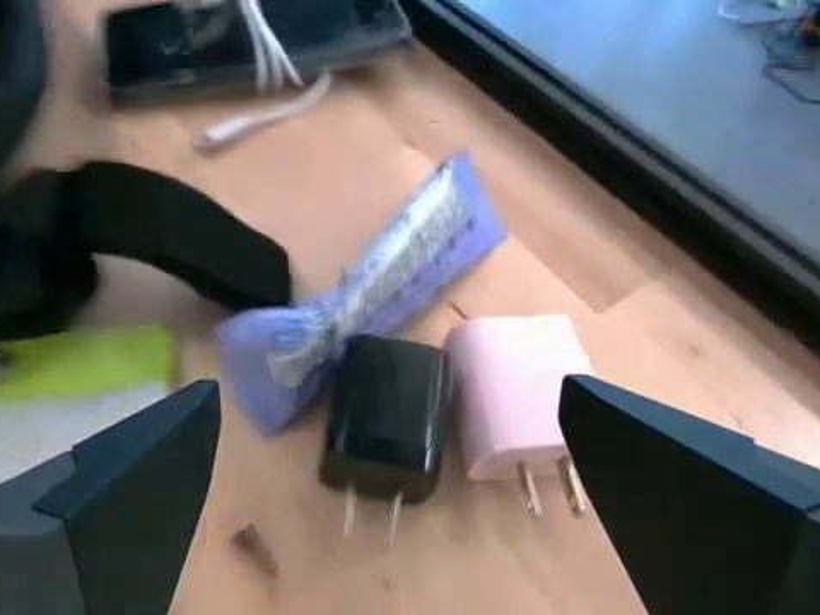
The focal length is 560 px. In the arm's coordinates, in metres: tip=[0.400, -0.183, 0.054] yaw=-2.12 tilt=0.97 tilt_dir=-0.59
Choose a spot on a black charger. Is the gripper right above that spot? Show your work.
Black charger: pixel (385, 410)
Spot straight below the gripper: (375, 484)
Gap right in the picture ~ 0.002 m
Gap up in the picture ~ 0.016 m
Picture right, in the arm's axes = (cos(yaw), sin(yaw)) = (cos(-2.12), sin(-2.12)) = (-0.522, -0.853)
Picture up, in the arm's axes = (-sin(yaw), cos(yaw)) = (0.853, -0.522)
Move = gap right * picture right + gap up * picture up = 0.002 * (-0.522, -0.853) + 0.016 * (0.853, -0.522) = (0.013, -0.010) m
Goal = tip + move = (0.400, -0.183) + (0.013, -0.010) = (0.413, -0.193) m
Distance to move = sqrt(0.013**2 + (-0.010)**2) = 0.016 m
Lined up (within 0.02 m)? 0.016 < 0.02, so yes
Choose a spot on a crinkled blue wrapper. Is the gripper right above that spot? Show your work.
Crinkled blue wrapper: pixel (369, 292)
Spot straight below the gripper: (375, 484)
Gap right in the picture ~ -0.002 m
Gap up in the picture ~ 0.056 m
Picture right, in the arm's axes = (cos(yaw), sin(yaw)) = (cos(-2.12), sin(-2.12)) = (-0.522, -0.853)
Picture up, in the arm's axes = (-sin(yaw), cos(yaw)) = (0.853, -0.522)
Move = gap right * picture right + gap up * picture up = -0.002 * (-0.522, -0.853) + 0.056 * (0.853, -0.522) = (0.049, -0.028) m
Goal = tip + move = (0.400, -0.183) + (0.049, -0.028) = (0.449, -0.211) m
Distance to move = sqrt(0.049**2 + (-0.028)**2) = 0.056 m
Lined up (within 0.02 m)? 0.056 >= 0.02, so no
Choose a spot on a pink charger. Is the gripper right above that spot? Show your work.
Pink charger: pixel (515, 393)
Spot straight below the gripper: (375, 484)
Gap right in the picture ~ 0.039 m
Gap up in the picture ~ 0.023 m
Picture right, in the arm's axes = (cos(yaw), sin(yaw)) = (cos(-2.12), sin(-2.12)) = (-0.522, -0.853)
Picture up, in the arm's axes = (-sin(yaw), cos(yaw)) = (0.853, -0.522)
Move = gap right * picture right + gap up * picture up = 0.039 * (-0.522, -0.853) + 0.023 * (0.853, -0.522) = (-0.001, -0.045) m
Goal = tip + move = (0.400, -0.183) + (-0.001, -0.045) = (0.399, -0.228) m
Distance to move = sqrt((-0.001)**2 + (-0.045)**2) = 0.045 m
Lined up (within 0.02 m)? 0.045 >= 0.02, so no
